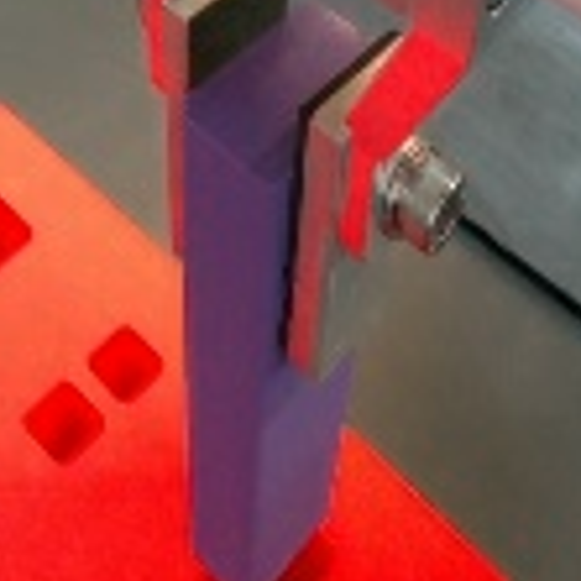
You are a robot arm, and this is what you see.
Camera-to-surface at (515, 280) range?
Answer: about 35.9 cm
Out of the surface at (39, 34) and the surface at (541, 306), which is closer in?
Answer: the surface at (541, 306)
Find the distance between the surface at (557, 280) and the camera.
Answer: about 35.3 cm
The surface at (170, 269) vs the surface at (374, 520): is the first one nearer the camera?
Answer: no
